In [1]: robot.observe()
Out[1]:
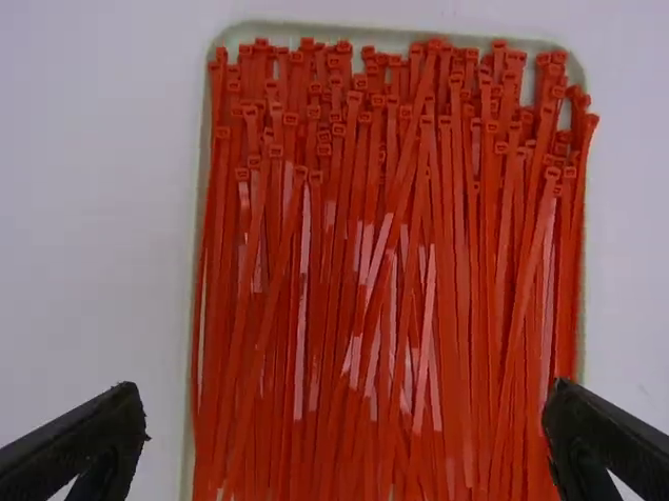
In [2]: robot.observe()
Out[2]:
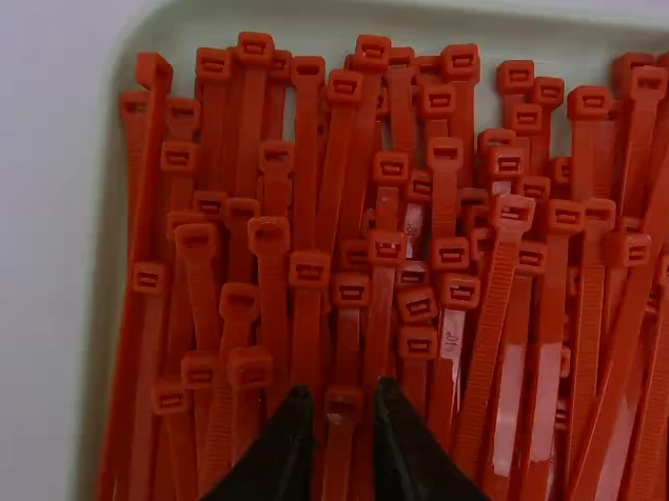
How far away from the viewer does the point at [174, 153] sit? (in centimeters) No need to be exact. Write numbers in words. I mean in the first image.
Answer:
Twenty-eight centimetres
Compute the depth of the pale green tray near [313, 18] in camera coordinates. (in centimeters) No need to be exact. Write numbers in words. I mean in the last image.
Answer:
Eleven centimetres
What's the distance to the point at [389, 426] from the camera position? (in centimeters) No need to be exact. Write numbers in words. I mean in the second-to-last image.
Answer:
Twenty-six centimetres
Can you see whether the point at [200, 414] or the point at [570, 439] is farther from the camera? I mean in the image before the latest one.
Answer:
The point at [200, 414]
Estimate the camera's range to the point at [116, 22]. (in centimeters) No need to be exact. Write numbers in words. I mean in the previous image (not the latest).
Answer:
Twenty-eight centimetres
